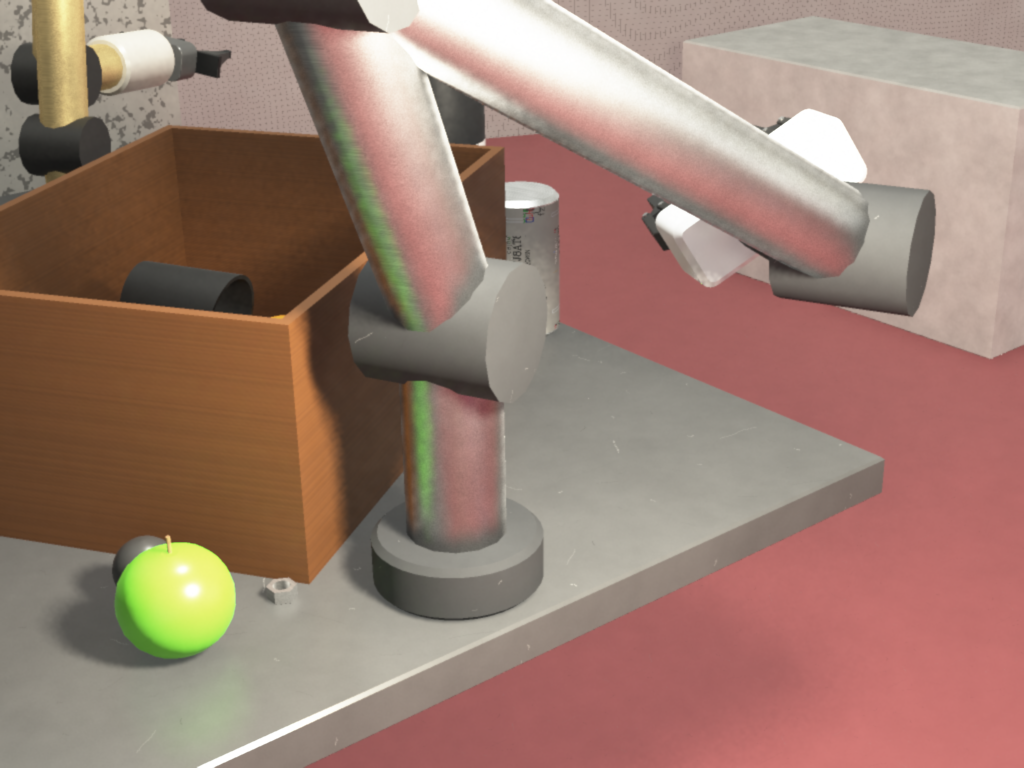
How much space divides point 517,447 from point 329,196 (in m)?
0.304

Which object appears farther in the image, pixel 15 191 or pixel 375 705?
pixel 15 191

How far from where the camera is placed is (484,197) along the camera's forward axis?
1.180 metres

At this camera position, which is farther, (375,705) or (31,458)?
(31,458)

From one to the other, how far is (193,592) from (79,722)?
89 millimetres

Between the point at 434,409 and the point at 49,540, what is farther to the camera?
the point at 49,540

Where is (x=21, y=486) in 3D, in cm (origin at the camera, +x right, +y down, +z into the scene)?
(-31.2, 6.5, 97.4)

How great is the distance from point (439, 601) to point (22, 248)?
444 mm

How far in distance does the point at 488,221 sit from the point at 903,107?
192.1 centimetres

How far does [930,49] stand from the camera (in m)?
3.188

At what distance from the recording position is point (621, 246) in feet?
11.717

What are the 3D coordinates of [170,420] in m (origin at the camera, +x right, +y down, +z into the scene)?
(-0.205, 0.022, 0.918)

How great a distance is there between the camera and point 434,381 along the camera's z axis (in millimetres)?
852

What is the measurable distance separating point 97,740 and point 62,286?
466mm

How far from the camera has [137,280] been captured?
3.608 ft

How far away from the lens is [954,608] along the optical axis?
2115mm

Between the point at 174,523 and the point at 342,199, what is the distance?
40.5cm

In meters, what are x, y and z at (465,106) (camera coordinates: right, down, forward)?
(-0.039, -0.232, 1.280)

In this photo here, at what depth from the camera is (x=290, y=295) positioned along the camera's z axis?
4.328 ft

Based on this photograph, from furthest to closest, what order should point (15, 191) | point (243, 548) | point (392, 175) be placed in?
point (15, 191)
point (243, 548)
point (392, 175)

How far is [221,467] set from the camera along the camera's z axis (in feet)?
3.019

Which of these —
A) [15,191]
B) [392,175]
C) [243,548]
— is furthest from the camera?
[15,191]

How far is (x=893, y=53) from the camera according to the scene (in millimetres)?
3158
